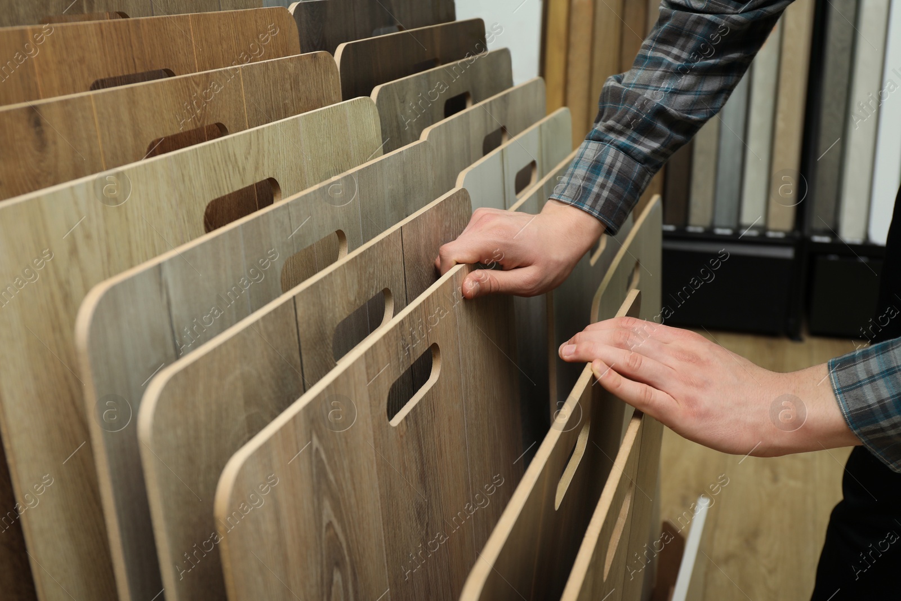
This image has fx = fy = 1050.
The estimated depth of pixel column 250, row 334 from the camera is 757 mm.
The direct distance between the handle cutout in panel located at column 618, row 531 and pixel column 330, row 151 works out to 471 mm.
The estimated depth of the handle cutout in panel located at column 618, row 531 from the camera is 861 mm.
